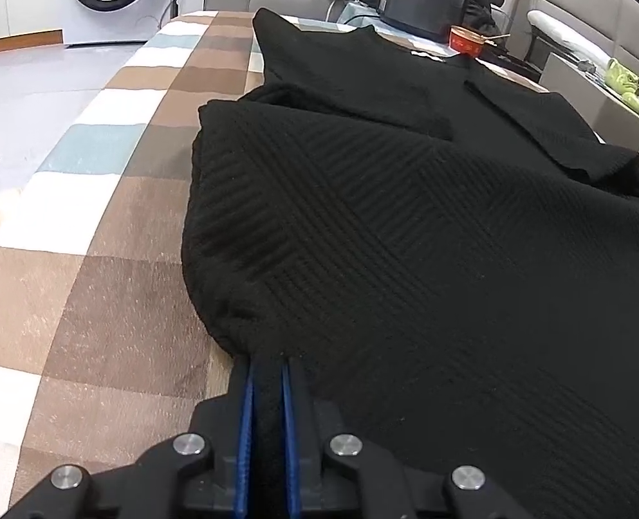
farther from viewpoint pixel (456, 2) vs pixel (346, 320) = pixel (456, 2)
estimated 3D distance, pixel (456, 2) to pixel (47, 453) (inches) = 60
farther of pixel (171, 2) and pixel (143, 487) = pixel (171, 2)
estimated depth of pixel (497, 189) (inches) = 10
